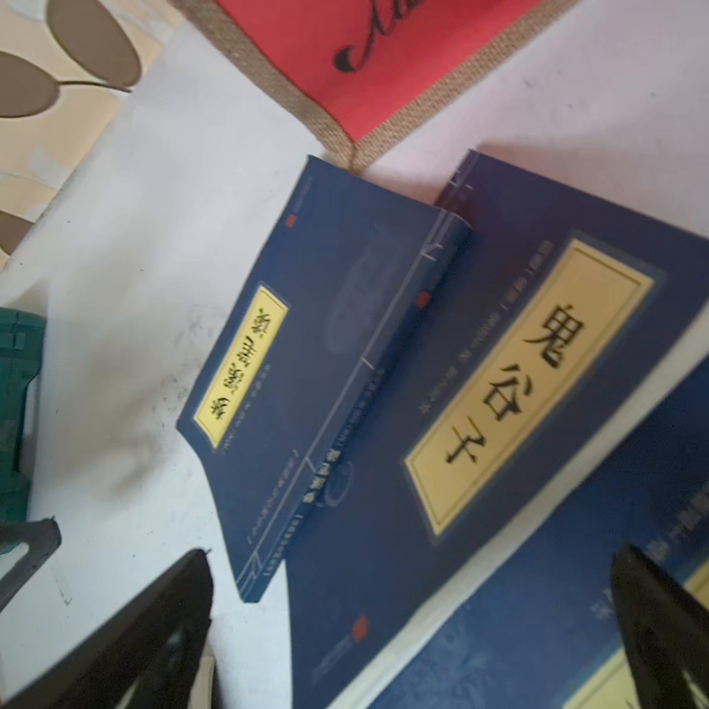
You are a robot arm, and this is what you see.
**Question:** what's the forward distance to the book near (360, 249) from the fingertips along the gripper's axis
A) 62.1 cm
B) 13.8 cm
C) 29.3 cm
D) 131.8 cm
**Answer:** B

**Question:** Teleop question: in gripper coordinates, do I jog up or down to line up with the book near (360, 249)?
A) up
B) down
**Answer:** A

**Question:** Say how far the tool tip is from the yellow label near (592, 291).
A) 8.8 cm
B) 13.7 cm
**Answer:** A

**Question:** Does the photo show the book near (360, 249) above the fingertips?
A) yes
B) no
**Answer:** A

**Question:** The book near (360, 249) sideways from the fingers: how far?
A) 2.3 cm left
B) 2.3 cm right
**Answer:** A

